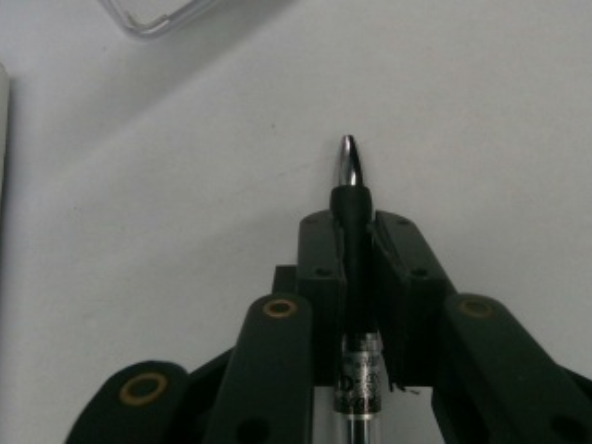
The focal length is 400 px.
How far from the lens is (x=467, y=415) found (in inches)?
2.48

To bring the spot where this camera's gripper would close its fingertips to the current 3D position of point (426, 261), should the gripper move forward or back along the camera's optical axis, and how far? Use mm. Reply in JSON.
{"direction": "back", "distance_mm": 37}

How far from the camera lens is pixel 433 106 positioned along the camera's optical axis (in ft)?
0.403

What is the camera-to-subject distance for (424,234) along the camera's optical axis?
11.3 centimetres

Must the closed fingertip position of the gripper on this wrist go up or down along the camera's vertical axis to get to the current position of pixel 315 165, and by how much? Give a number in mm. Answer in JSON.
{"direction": "up", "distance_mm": 23}

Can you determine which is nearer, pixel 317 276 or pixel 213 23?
pixel 317 276

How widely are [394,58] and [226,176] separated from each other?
0.216ft

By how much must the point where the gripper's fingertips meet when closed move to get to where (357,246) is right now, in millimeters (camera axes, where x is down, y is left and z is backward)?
(-1, 2, 25)

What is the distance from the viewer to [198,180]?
0.118 meters

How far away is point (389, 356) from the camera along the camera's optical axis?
78 mm

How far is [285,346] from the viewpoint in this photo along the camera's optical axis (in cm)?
6.1

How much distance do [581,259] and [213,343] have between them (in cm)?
10.6

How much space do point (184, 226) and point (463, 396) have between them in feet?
0.270

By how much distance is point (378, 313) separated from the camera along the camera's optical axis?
8.3 centimetres

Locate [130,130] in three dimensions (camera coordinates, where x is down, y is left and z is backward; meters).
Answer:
(-0.028, 0.050, -0.122)

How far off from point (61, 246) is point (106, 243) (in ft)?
0.040

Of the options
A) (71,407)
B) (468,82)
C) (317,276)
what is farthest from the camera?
(468,82)

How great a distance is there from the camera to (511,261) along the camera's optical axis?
111 millimetres

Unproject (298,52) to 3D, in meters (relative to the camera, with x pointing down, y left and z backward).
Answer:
(-0.054, -0.001, -0.128)

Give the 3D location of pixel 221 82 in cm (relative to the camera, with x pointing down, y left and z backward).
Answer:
(-4.4, 2.3, -12.5)

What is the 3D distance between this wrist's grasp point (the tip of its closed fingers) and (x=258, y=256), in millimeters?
26

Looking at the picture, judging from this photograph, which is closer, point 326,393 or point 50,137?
point 326,393

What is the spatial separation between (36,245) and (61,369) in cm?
3.5

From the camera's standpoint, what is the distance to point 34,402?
10.4cm

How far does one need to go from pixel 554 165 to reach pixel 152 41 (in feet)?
0.430

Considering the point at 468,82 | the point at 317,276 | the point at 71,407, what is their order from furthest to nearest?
the point at 468,82 → the point at 71,407 → the point at 317,276
